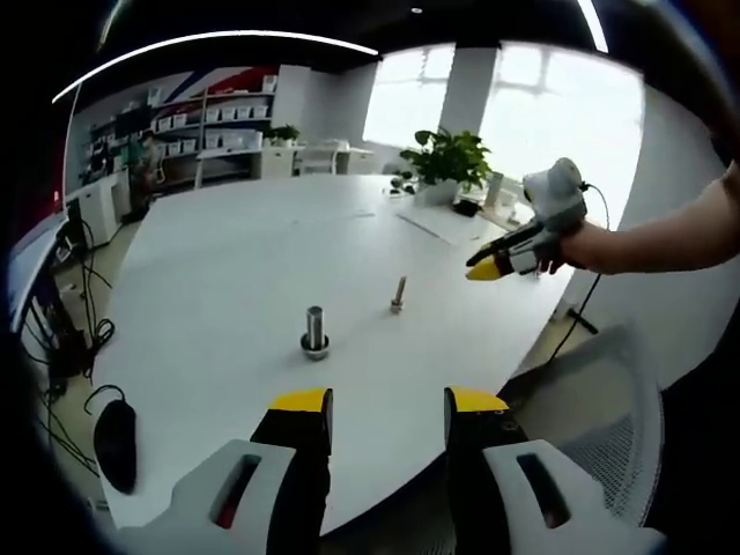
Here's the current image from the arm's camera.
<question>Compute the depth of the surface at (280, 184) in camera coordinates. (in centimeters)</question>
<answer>Somewhere near 92.0 centimeters.</answer>
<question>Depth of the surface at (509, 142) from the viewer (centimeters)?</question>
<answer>It's about 214.0 centimeters away.</answer>
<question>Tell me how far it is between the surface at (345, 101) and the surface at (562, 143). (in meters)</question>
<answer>My estimate is 4.233 meters.</answer>
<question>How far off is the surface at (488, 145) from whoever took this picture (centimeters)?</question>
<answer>232.9 centimeters, roughly.</answer>
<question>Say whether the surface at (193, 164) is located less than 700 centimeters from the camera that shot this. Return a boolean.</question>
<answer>True</answer>
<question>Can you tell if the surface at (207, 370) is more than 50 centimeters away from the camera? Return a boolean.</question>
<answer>False</answer>
